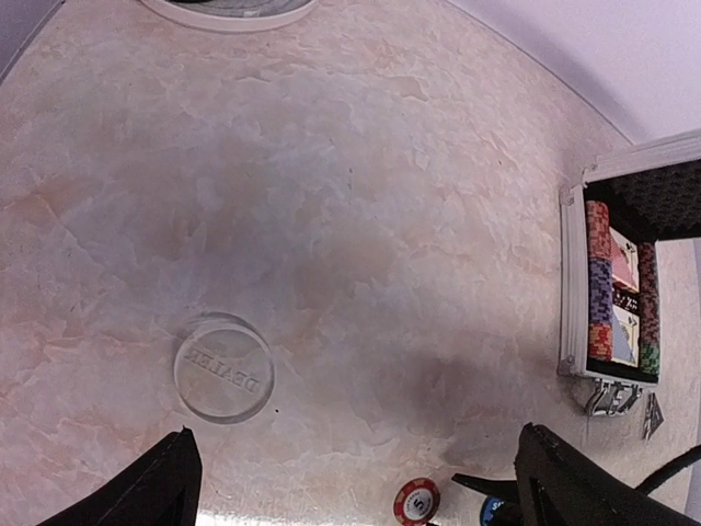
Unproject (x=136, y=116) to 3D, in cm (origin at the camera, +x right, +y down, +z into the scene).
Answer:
(-15.1, -10.3, 22.9)

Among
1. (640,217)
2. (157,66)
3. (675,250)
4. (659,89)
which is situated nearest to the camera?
(157,66)

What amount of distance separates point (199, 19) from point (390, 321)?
282 millimetres

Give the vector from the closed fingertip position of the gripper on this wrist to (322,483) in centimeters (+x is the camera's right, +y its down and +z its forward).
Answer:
(-2.1, 9.5, 13.4)

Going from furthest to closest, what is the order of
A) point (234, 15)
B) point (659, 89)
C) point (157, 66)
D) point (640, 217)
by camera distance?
point (659, 89) → point (640, 217) → point (234, 15) → point (157, 66)

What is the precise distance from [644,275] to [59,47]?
666 millimetres

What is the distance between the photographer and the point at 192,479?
0.291 ft

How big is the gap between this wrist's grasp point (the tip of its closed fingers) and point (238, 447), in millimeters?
152

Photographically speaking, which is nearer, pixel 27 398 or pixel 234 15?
pixel 27 398

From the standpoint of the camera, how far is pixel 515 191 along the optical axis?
36.5 centimetres

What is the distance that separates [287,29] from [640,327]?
1.688 feet

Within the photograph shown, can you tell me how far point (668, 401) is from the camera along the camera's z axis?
0.45 meters

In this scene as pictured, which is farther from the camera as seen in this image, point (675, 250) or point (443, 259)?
point (675, 250)

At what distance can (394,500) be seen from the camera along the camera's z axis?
244 millimetres

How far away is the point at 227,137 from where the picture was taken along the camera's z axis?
254mm

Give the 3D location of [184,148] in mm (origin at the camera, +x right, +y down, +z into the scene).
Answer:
(-114, -79, 240)

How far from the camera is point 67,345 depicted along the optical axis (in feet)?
0.60

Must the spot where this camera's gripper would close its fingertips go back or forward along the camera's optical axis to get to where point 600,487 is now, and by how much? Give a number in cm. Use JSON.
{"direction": "back", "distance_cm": 3.7}

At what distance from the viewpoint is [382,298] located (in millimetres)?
276

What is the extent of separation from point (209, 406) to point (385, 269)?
0.15 m

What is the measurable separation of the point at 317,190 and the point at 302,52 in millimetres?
132

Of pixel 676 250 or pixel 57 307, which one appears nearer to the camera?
pixel 57 307

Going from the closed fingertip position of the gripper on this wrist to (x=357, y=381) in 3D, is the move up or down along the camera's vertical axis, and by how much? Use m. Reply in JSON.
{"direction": "down", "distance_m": 0.029}

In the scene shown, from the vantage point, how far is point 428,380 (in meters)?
0.28

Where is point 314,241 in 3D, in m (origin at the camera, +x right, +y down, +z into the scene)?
(-0.025, -0.015, 0.264)

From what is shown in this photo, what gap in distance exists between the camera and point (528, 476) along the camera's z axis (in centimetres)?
8.5

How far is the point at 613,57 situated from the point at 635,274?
12.73 inches
